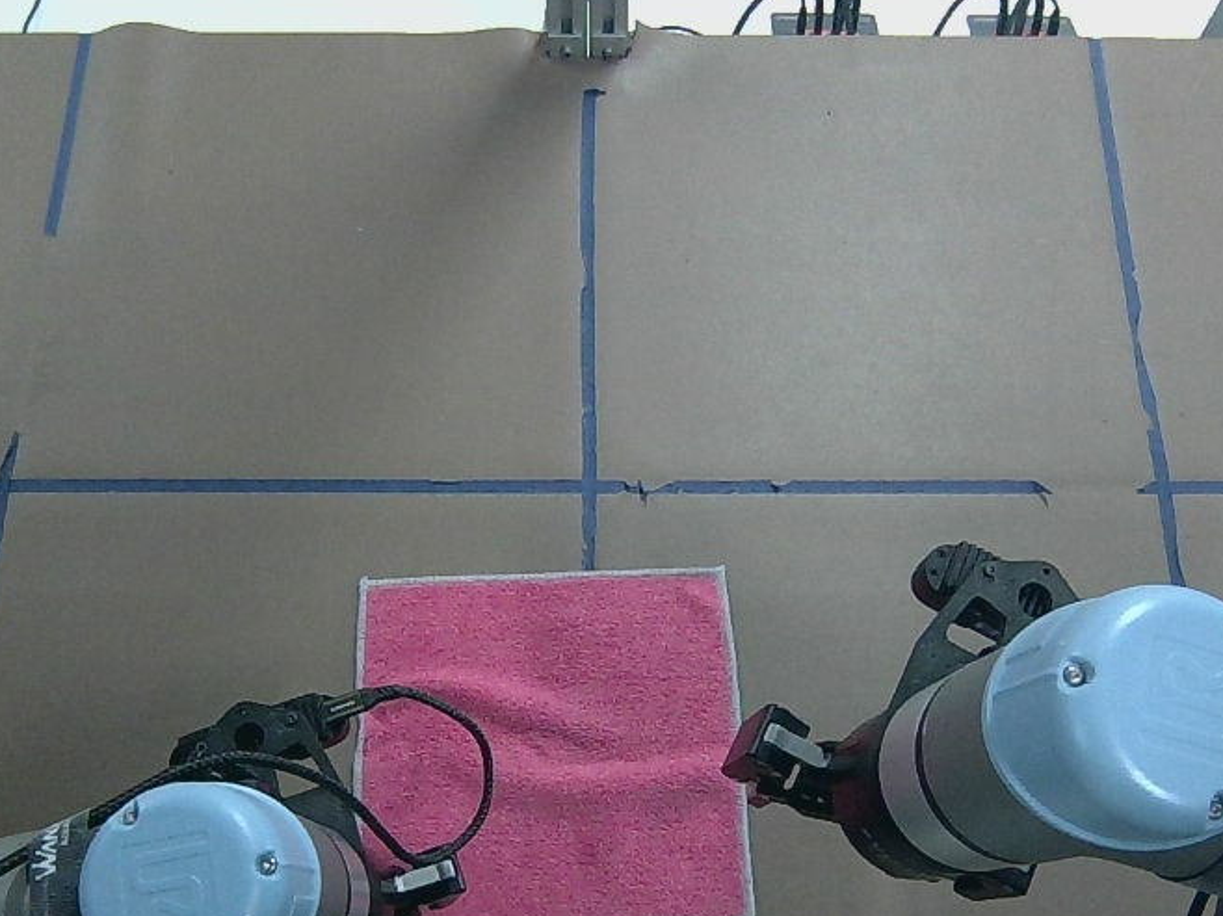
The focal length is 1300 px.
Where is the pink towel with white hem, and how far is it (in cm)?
(558, 736), 82.9 cm
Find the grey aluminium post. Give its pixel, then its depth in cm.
(586, 15), 98.9 cm
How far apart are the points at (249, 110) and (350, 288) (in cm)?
19.3
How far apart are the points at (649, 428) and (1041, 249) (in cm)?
33.4
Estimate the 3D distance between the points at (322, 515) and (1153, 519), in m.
0.570
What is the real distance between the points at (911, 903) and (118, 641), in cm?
53.7
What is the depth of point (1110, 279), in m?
0.969
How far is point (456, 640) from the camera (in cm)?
85.4
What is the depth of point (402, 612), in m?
0.863
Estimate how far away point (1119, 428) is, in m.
0.921
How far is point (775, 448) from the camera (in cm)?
90.9
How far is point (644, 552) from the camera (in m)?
0.883
